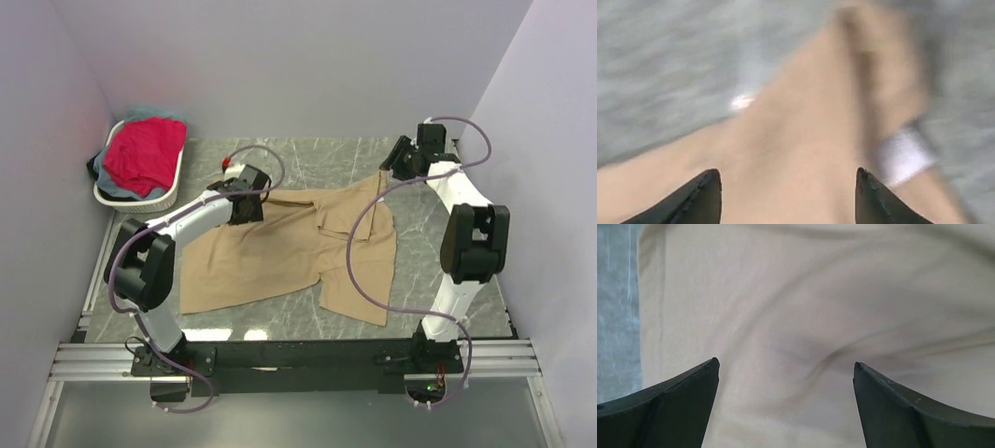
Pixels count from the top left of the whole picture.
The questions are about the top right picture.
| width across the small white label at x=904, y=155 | 3.2 centimeters |
